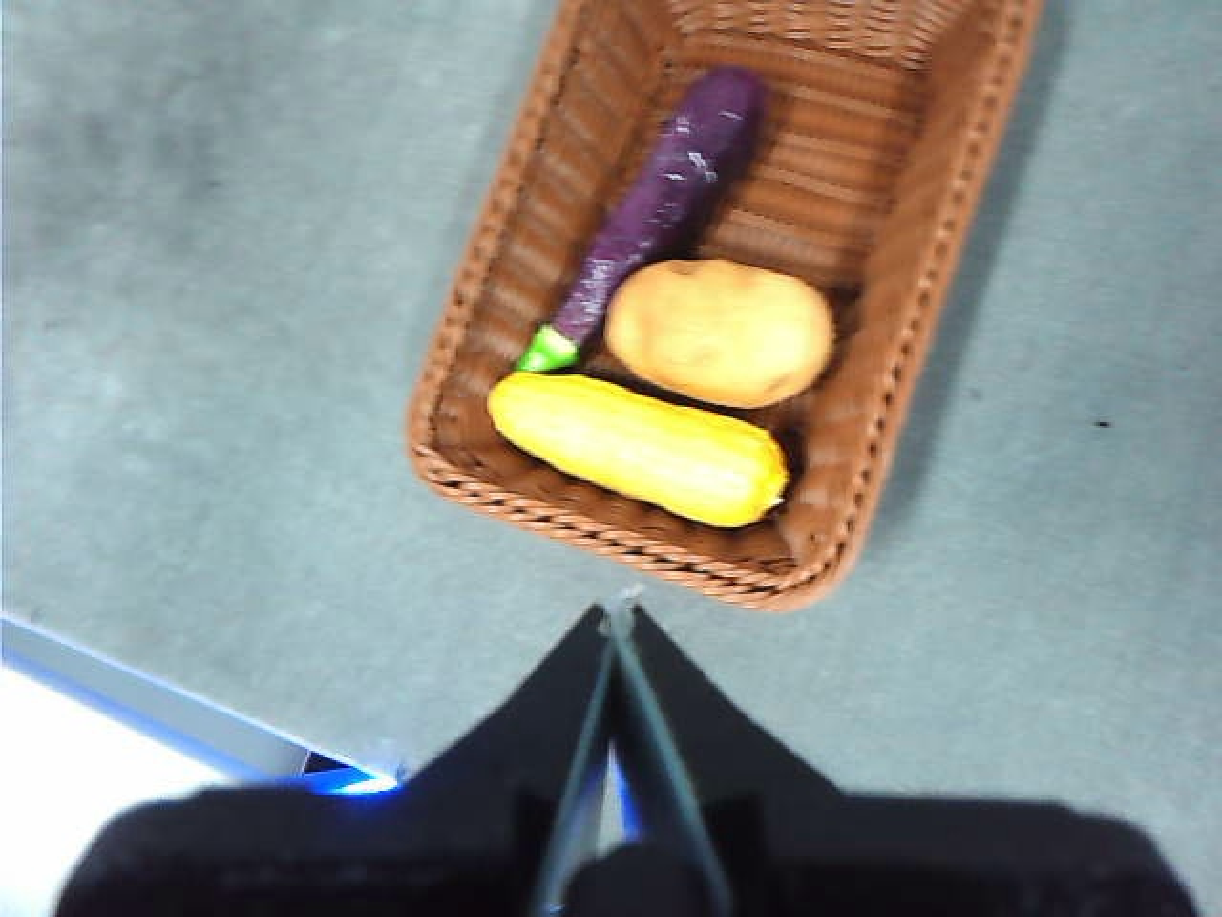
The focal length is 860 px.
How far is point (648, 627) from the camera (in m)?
0.118
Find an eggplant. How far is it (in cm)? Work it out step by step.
Location: (661, 201)
Opposite edges: (564, 367), (752, 72)
Span in pixels = √((752 − 564)² + (367 − 72)²) = 350 px
Real span ≈ 15.2 cm
Distance from the camera = focal length × real span / span in pixels = 860 × 15.2 / 350 = 37.3 cm
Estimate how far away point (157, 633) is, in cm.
43.4
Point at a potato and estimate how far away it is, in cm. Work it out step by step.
Location: (718, 333)
Opposite edges: (609, 304), (830, 359)
Span in pixels = √((830 − 609)² + (359 − 304)²) = 228 px
Real span ≈ 9.3 cm
Distance from the camera = focal length × real span / span in pixels = 860 × 9.3 / 228 = 35.1 cm
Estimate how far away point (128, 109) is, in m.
0.486
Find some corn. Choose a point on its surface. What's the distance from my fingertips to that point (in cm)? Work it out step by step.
Where the fingertips would meet: pixel (625, 621), depth ≈ 13.4 cm
Corn: pixel (642, 447), depth ≈ 35.3 cm
Forward = object depth − fingertip depth = 35.3 − 13.4 = 21.9 cm
Right of the fingertips ≈ 0.7 cm
Down from the fingertips ≈ -2.9 cm
Distance = √(forward² + right² + down²) = √(21.9² + 0.7² + (-2.9)²) = 22.1 cm
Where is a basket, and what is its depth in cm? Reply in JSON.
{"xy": [812, 188], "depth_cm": 40.5}
